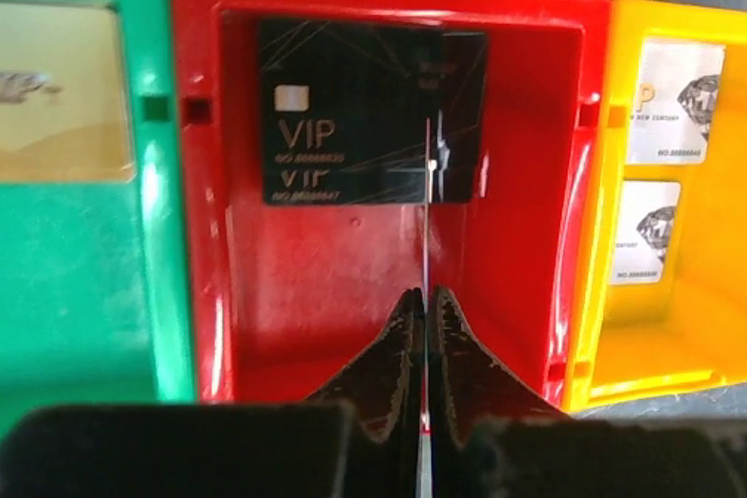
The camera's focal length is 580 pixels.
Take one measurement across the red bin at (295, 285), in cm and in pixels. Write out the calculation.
True span ~ 11.6 cm
Opposite edges: (186, 179), (580, 214)
Apparent span = sqrt((580 - 186)**2 + (214 - 179)**2) = 396 px
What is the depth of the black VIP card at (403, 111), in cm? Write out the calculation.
True span ~ 8.2 cm
Opposite edges: (263, 111), (480, 111)
Apparent span = 480 - 263 = 217 px
Depth = focal length * true span / apparent span = 580 * 8.2 / 217 = 21.9 cm
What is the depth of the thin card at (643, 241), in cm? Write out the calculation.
True span ~ 5.4 cm
Opposite edges: (639, 282), (651, 181)
Apparent span = sqrt((651 - 639)**2 + (282 - 181)**2) = 102 px
Depth = focal length * true span / apparent span = 580 * 5.4 / 102 = 30.7 cm
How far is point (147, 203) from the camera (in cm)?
14.6
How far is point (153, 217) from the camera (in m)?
0.15
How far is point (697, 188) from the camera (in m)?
0.29
